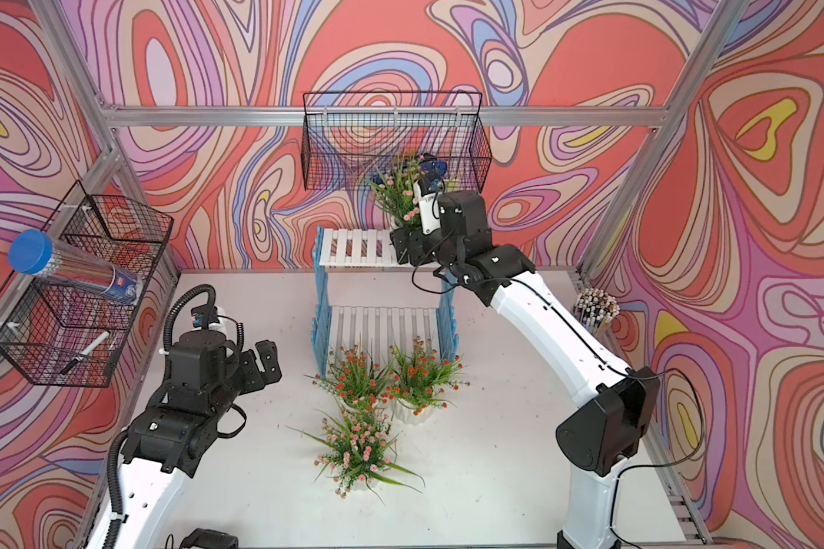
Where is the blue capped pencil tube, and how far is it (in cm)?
(65, 265), 66.3 cm
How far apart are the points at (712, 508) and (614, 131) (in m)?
0.80
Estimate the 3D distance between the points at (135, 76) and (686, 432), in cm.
133.5
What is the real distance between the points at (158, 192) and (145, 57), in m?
0.31
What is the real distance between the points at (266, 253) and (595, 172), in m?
0.87
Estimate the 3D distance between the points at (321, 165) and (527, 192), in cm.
51.7
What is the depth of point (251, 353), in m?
0.64
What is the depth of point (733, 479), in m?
0.77
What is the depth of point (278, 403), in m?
0.96
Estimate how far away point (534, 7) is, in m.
0.79
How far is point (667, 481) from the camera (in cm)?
87.7
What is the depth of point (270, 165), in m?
1.02
